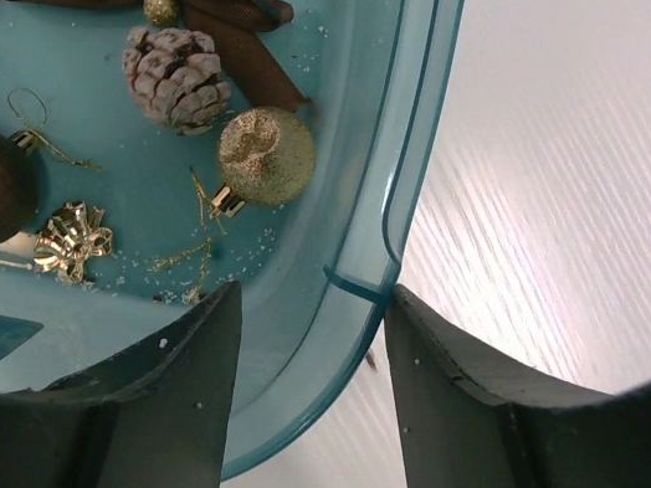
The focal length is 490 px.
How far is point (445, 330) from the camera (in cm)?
10.3
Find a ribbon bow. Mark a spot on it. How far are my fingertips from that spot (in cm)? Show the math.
Where the fingertips would meet: at (312, 295), depth ≈ 14.9 cm
Ribbon bow: at (71, 237), depth ≈ 20.7 cm
Forward = object depth − fingertip depth = 20.7 − 14.9 = 5.8 cm
Right of the fingertips ≈ -10.3 cm
Down from the fingertips ≈ -1.8 cm
Total distance = √(forward² + right² + down²) = √(5.8² + (-10.3)² + (-1.8)²) = 12.0 cm
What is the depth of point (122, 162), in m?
0.21
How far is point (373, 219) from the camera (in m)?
0.15
